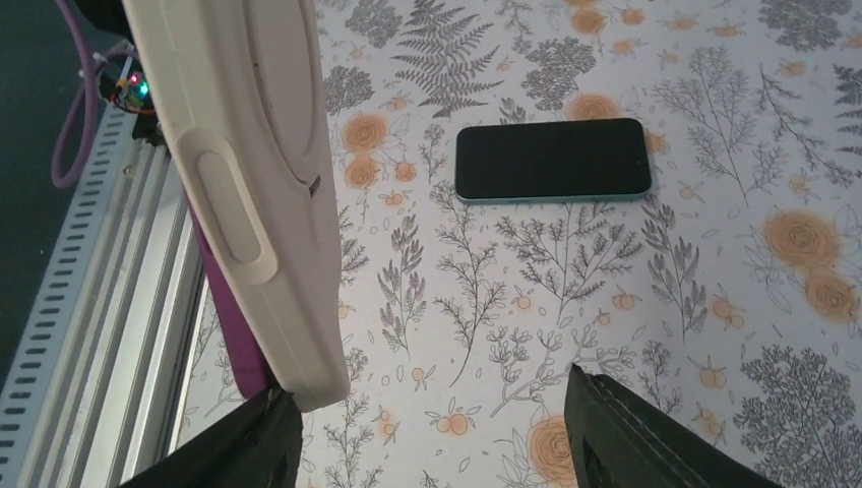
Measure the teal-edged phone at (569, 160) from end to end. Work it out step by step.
True span ≈ 14.6 cm
Opposite edges: (456, 164), (648, 158)
Span in pixels = √((648 − 456)² + (164 − 158)²) = 192 px
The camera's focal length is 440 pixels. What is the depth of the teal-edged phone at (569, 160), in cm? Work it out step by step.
Depth = focal length × true span / span in pixels = 440 × 14.6 / 192 = 33.5 cm
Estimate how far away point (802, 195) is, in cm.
31.1
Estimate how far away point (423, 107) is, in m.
0.389
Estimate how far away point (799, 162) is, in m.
0.321
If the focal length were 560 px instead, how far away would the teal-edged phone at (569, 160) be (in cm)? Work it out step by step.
Depth = focal length × true span / span in pixels = 560 × 14.6 / 192 = 42.6 cm
